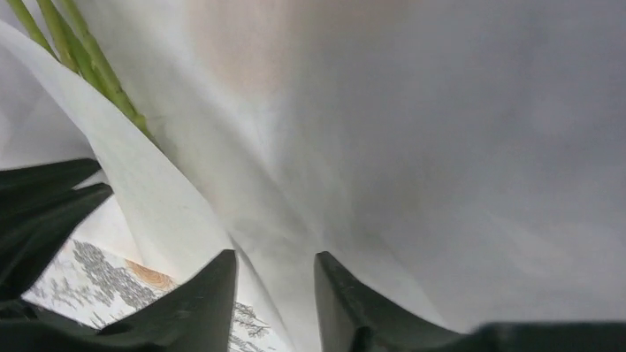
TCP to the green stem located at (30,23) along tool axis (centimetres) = 8.9
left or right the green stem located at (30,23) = left
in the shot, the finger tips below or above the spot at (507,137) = below
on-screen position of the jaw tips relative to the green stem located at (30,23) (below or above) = below
